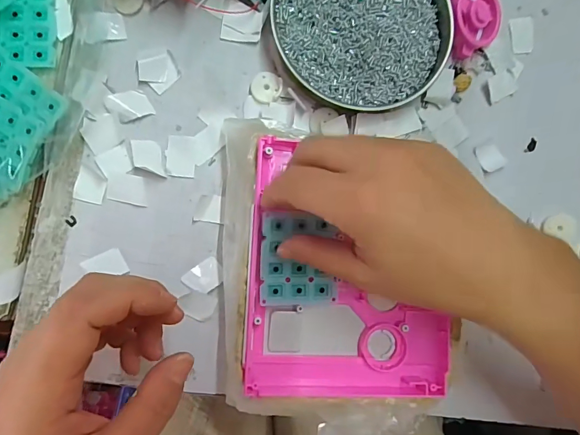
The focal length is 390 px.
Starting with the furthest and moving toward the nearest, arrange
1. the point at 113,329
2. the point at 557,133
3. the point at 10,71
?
1. the point at 557,133
2. the point at 10,71
3. the point at 113,329

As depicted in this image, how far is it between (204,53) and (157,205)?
11.9 centimetres

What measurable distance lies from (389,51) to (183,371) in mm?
256

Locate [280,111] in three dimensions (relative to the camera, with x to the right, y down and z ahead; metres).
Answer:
(-0.007, -0.079, 0.287)

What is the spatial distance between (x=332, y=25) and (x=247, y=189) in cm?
14.7

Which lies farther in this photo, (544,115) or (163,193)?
(544,115)

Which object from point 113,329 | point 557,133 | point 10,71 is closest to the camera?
point 113,329

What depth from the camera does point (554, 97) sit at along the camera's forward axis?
0.332 metres

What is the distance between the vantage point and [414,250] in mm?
169

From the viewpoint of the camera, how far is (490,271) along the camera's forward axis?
0.169 meters

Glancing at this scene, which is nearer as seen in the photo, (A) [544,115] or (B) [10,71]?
(B) [10,71]

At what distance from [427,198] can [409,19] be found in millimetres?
188

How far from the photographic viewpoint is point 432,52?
0.976 ft

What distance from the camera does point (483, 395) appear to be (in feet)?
0.997

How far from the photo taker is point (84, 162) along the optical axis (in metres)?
0.275

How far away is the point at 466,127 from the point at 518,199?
7.4 cm

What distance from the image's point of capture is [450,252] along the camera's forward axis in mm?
168

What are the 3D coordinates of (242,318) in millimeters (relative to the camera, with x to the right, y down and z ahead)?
(-30, 64, 245)

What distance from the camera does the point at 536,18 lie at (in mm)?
332

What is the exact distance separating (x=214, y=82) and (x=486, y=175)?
0.229 meters

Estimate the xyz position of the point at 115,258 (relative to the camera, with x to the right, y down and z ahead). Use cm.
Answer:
(-12.3, 2.9, 27.2)

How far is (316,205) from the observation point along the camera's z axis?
0.612 ft

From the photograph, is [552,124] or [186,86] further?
[552,124]
